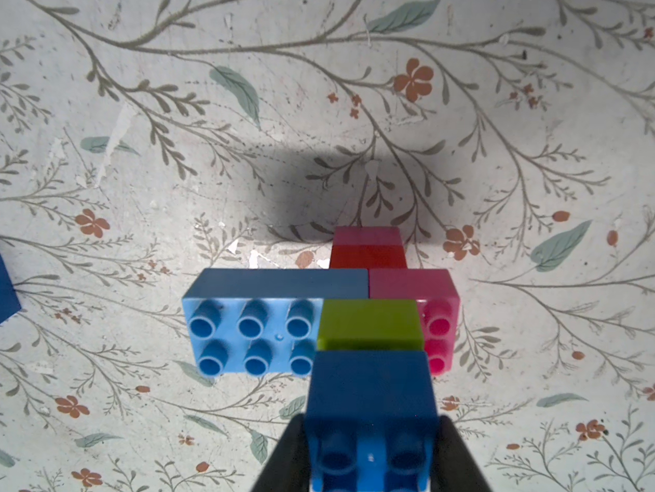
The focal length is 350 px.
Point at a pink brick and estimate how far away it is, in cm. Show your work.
Position in the image: (350, 236)
Opposite edges: (334, 235), (400, 236)
Apparent span = sqrt((400 - 334)^2 + (236 - 235)^2) = 66 px
True span ≈ 3.1 cm
Distance = focal length * true span / apparent span = 350 * 3.1 / 66 = 16.4 cm
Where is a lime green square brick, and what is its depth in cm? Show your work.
Position in the image: (360, 324)
Opposite edges: (319, 325), (420, 325)
Apparent span = 420 - 319 = 101 px
True span ≈ 3.1 cm
Distance = focal length * true span / apparent span = 350 * 3.1 / 101 = 10.7 cm
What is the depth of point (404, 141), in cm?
15.7
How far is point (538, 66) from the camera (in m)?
0.146
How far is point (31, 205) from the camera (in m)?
0.163
